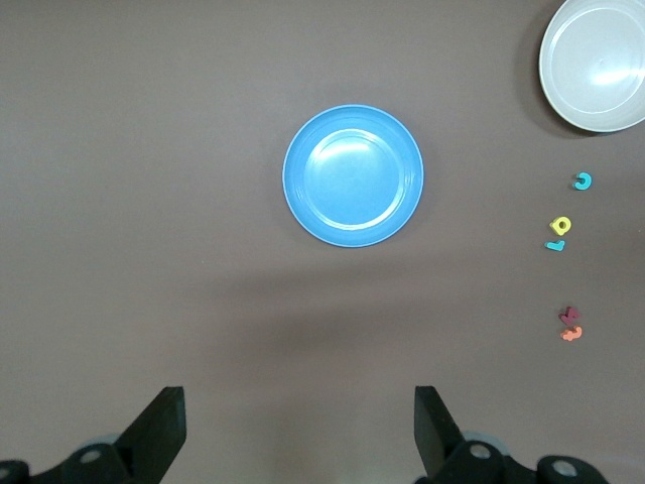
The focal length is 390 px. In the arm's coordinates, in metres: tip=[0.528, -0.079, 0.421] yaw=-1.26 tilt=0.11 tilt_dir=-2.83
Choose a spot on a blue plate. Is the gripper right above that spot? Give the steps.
Blue plate: at (353, 173)
Where the gripper would land: (318, 234)
Error right in the image ≈ 0.052 m
Error up in the image ≈ 0.085 m
Image right, in the arm's axes = (cos(yaw), sin(yaw)) = (cos(-1.26), sin(-1.26)) = (0.306, -0.952)
Image up, in the arm's axes = (-sin(yaw), cos(yaw)) = (0.952, 0.306)
Move = error right * image right + error up * image up = 0.052 * (0.306, -0.952) + 0.085 * (0.952, 0.306) = (0.097, -0.023) m
Target = tip + move = (0.528, -0.079) + (0.097, -0.023) = (0.625, -0.102) m
Distance to move = sqrt(0.097^2 + (-0.023)^2) = 0.100 m
Lined up (within 0.02 m)? 0.100 >= 0.02, so no
